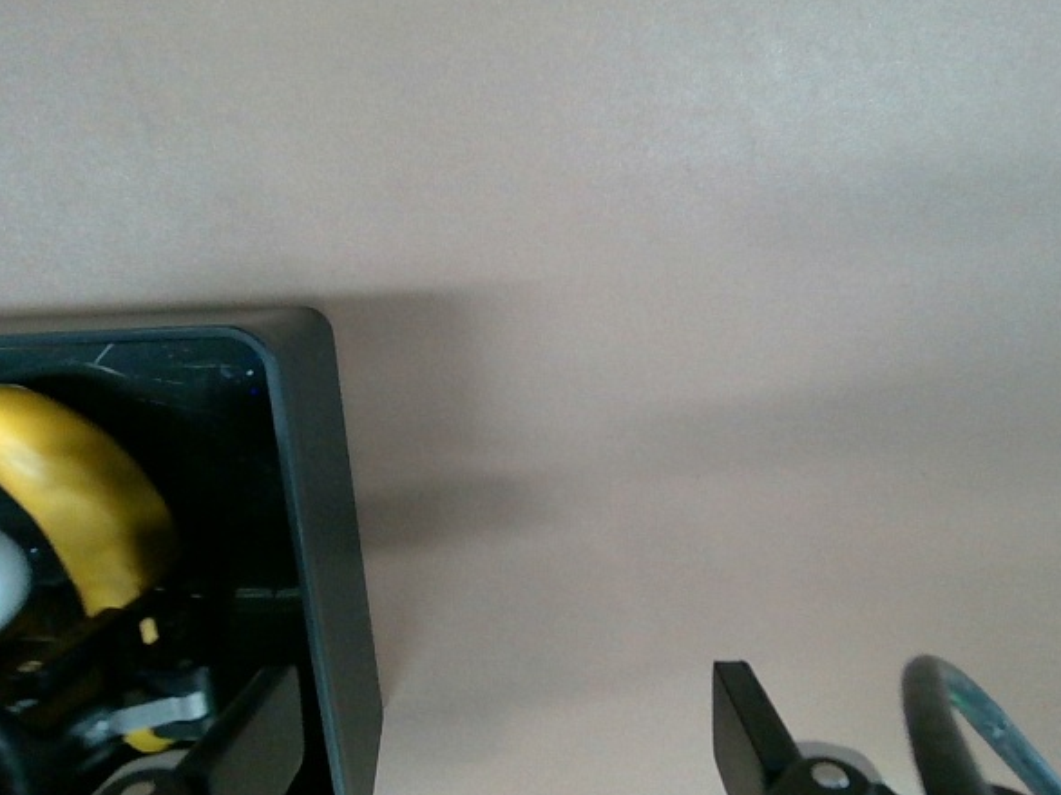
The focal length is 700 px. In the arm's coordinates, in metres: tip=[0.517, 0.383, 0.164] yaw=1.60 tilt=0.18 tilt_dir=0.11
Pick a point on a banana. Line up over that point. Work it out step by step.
Banana: pixel (100, 511)
Spot straight below the gripper: (519, 447)
Error right in the image ≈ -0.153 m
Error up in the image ≈ -0.001 m
Image right, in the arm's axes = (cos(yaw), sin(yaw)) = (cos(1.60), sin(1.60)) = (-0.029, 1.000)
Image up, in the arm's axes = (-sin(yaw), cos(yaw)) = (-1.000, -0.029)
Move = error right × image right + error up × image up = -0.153 × (-0.029, 1.000) + (-0.001) × (-1.000, -0.029) = (0.005, -0.153) m
Goal = tip + move = (0.517, 0.383) + (0.005, -0.153) = (0.522, 0.230) m
Length of the move = √(0.005² + (-0.153)²) = 0.153 m
Lined up already (within 0.02 m)? 0.153 ≥ 0.02, so no
